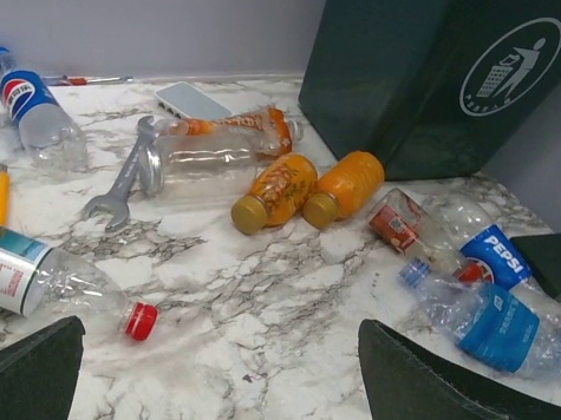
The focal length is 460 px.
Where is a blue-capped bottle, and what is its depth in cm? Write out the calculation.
Location: (52, 138)
Edges: (17, 125), (53, 96)
Span in the image = sqrt((53 - 17)^2 + (125 - 96)^2) = 46 px
True span: about 5.2 cm
Depth = focal length * true span / span in the image = 460 * 5.2 / 46 = 52.0 cm
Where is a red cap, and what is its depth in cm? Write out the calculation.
Location: (144, 315)
Edges: (134, 339), (149, 304)
Span in the image = sqrt((149 - 134)^2 + (339 - 304)^2) = 38 px
True span: about 3.2 cm
Depth = focal length * true span / span in the image = 460 * 3.2 / 38 = 38.7 cm
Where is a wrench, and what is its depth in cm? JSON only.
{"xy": [112, 201], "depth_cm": 51.6}
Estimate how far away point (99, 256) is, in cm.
47.1
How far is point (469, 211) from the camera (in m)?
0.645
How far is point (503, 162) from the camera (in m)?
0.796
